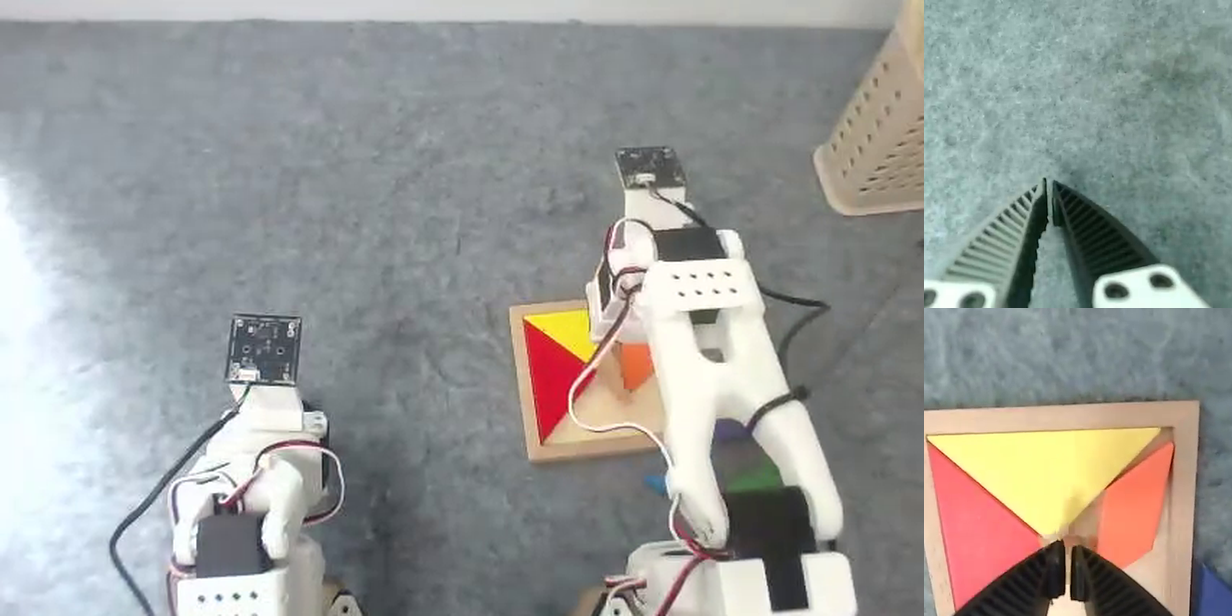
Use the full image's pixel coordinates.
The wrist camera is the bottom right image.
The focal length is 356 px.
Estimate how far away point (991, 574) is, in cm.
16.6
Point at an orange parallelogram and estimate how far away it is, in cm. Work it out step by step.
Pixel: (1131, 508)
Opposite edges: (1101, 496), (1162, 508)
Span in pixels = √((1162 − 1101)² + (508 − 496)²) = 62 px
True span ≈ 2.7 cm
Depth = focal length × true span / span in pixels = 356 × 2.7 / 62 = 15.5 cm
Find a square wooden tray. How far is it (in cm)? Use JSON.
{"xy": [1186, 505], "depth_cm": 15.7}
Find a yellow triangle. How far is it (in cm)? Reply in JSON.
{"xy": [1044, 470], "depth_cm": 15.1}
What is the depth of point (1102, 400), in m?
0.151
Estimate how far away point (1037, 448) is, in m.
0.148
